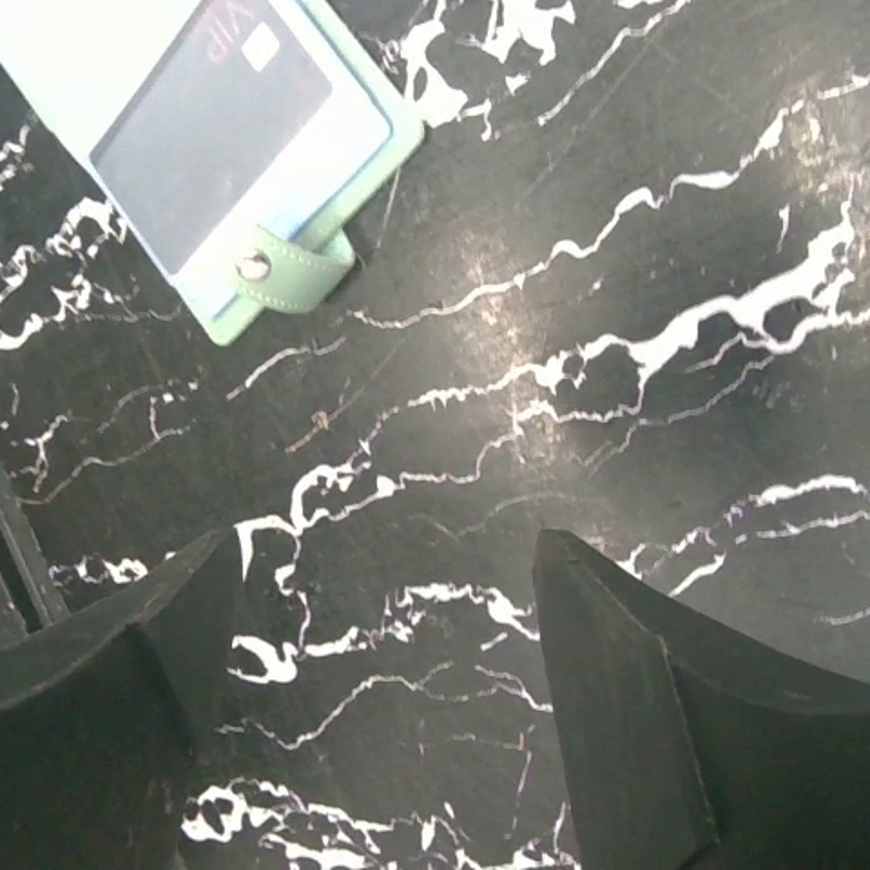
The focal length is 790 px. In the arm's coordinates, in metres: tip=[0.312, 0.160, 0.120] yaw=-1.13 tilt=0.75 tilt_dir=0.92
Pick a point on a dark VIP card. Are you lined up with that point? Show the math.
Dark VIP card: at (232, 95)
Spot straight below the gripper: (520, 435)
Gap right in the image ≈ -0.090 m
Gap up in the image ≈ 0.104 m
Image right, in the arm's axes = (cos(yaw), sin(yaw)) = (cos(-1.13), sin(-1.13)) = (0.427, -0.904)
Image up, in the arm's axes = (-sin(yaw), cos(yaw)) = (0.904, 0.427)
Move = gap right × image right + gap up × image up = -0.090 × (0.427, -0.904) + 0.104 × (0.904, 0.427) = (0.056, 0.126) m
Target = tip + move = (0.312, 0.160) + (0.056, 0.126) = (0.368, 0.286) m
Length of the move = √(0.056² + 0.126²) = 0.138 m
Lined up (within 0.02 m)? 0.138 ≥ 0.02, so no
